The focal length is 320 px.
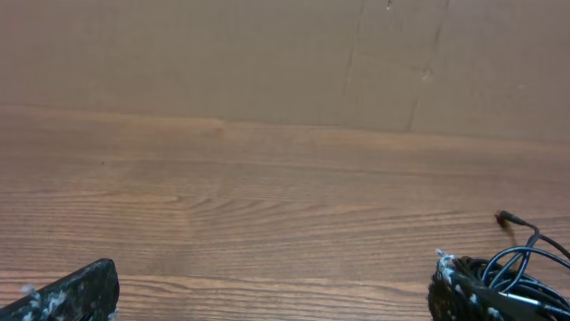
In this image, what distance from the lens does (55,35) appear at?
534 millimetres

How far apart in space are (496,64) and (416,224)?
1.327 feet

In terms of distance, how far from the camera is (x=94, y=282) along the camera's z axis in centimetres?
8.2

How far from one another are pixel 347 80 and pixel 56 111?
54.0 cm

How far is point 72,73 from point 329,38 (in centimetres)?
46.4

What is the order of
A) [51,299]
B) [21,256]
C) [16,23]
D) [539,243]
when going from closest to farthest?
[51,299]
[21,256]
[539,243]
[16,23]

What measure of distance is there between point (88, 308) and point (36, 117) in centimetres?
61.5

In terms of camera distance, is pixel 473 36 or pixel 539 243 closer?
pixel 539 243

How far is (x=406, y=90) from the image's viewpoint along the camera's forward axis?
0.616m

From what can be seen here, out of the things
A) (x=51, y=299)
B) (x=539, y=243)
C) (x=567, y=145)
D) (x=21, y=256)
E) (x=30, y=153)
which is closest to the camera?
(x=51, y=299)

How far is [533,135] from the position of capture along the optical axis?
68.0cm

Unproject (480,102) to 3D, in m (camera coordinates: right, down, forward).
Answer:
(0.387, -0.114, 0.638)

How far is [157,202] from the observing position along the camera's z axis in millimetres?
381

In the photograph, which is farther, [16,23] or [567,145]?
[567,145]

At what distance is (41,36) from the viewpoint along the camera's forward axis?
1.752 feet

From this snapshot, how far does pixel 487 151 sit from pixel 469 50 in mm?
188

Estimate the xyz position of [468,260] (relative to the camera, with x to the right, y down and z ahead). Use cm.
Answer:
(18.3, 10.0, 31.9)

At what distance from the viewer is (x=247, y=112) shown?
620 mm

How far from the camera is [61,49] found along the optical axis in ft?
1.789

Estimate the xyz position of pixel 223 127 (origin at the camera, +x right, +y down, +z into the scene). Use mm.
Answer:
(-112, -60, 582)

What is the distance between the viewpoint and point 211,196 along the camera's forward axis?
15.77 inches

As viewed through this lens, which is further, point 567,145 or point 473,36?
point 567,145

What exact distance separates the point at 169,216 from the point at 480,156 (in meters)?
0.536
